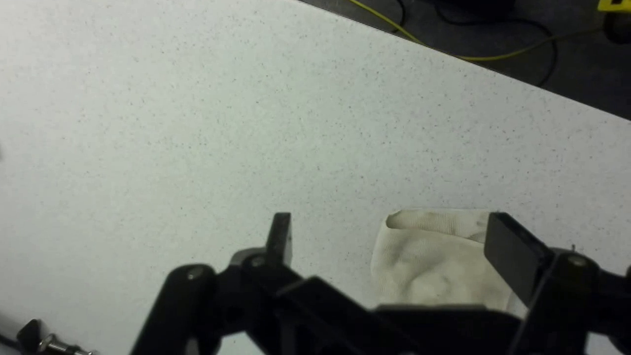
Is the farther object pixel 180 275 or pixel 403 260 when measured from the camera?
pixel 403 260

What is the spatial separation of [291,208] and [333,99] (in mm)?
134

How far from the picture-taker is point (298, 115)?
15.19 inches

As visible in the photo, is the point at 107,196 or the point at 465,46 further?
the point at 465,46

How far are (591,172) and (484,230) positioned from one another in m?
0.109

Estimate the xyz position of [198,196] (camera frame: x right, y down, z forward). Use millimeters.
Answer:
(-144, 22, 442)

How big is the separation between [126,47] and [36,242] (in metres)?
0.323

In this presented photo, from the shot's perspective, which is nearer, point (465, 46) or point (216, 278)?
point (216, 278)

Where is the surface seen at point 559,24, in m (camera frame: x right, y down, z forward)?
(0.693, -0.441, 1.035)

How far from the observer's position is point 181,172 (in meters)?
0.438

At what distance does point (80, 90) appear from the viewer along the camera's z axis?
1.420 ft

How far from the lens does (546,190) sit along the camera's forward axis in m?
0.355

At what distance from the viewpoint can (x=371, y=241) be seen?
1.344 ft

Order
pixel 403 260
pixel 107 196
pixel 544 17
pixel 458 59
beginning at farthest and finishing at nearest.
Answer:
pixel 544 17, pixel 107 196, pixel 403 260, pixel 458 59

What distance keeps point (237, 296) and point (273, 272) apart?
15mm

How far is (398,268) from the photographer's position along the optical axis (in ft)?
1.294

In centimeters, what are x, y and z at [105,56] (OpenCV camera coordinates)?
(-24.2, -14.0, 41.4)

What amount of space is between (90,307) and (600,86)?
52.83 inches

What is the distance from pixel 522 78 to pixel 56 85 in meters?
1.149

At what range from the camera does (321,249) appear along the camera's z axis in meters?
0.426

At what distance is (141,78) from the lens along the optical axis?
16.24 inches

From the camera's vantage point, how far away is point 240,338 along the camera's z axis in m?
0.485

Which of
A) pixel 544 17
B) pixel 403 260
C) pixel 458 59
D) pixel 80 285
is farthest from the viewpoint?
pixel 544 17
